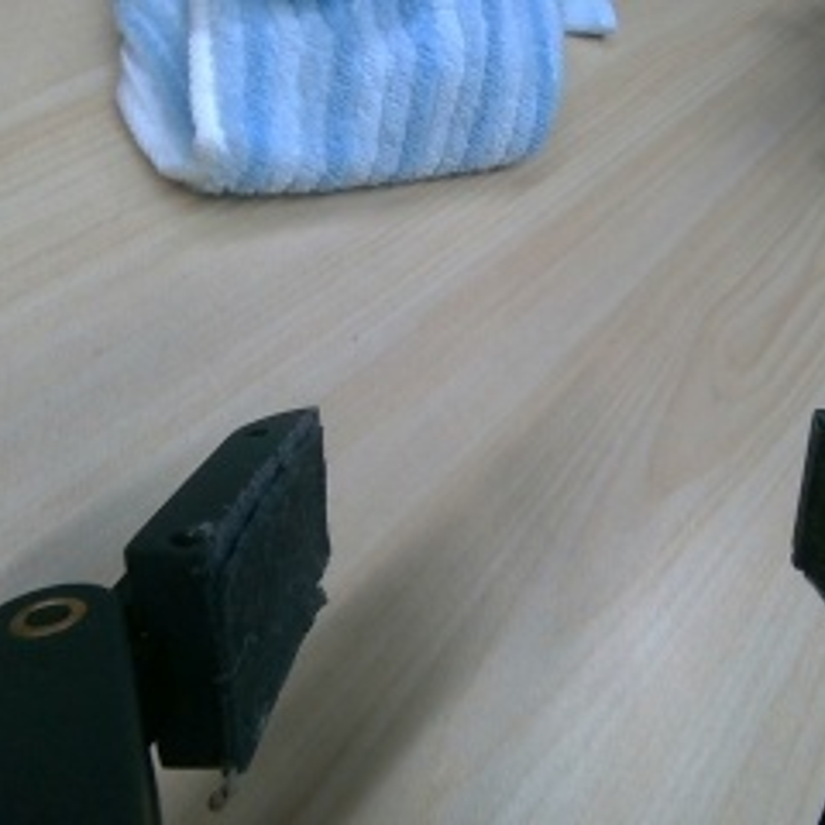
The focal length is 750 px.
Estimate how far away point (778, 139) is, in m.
0.27
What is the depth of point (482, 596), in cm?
15.1
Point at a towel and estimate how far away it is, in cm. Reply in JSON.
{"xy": [345, 87], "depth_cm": 16.5}
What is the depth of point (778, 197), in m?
0.25
